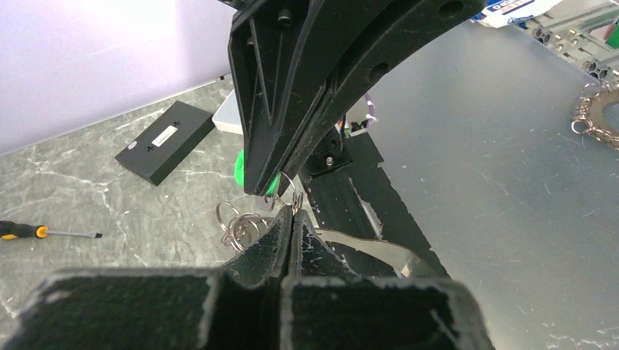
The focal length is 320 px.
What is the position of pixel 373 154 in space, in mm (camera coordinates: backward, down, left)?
(-487, -35, -100)

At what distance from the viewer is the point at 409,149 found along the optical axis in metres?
0.483

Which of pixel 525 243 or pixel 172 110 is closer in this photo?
pixel 525 243

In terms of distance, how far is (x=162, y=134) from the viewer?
560 mm

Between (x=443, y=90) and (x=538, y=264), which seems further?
(x=443, y=90)

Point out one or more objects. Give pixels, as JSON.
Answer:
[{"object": "keyring", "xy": [294, 200]}, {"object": "looped metal chain", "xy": [593, 120]}, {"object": "green-headed key", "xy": [240, 165]}]

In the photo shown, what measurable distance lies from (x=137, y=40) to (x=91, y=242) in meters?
0.390

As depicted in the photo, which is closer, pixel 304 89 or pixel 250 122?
pixel 304 89

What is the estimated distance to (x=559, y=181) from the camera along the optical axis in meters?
0.416

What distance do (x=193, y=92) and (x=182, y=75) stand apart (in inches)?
2.51

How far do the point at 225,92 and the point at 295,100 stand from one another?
0.564m

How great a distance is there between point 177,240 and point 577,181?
0.557m

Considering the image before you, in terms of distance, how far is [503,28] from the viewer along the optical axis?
24.44 inches

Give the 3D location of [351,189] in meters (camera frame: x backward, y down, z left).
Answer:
(-0.458, 0.018, -0.062)

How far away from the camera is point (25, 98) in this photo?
0.624 meters

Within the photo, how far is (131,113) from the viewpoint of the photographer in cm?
65.2

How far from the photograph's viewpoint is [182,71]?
0.686 meters

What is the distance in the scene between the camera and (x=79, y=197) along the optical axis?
53.8 centimetres
